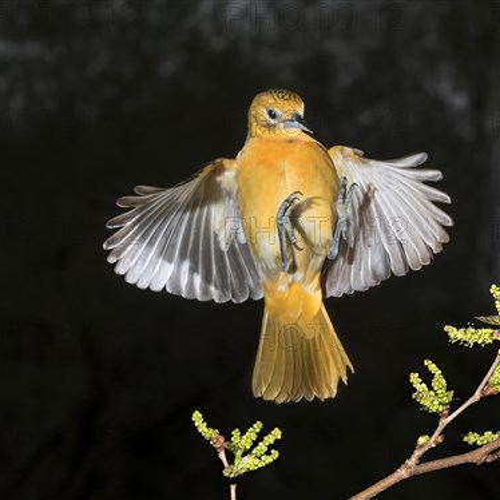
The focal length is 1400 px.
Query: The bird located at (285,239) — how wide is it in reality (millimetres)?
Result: Approximately 192 mm.
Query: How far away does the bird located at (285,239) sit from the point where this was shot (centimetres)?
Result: Approximately 74.2 cm.
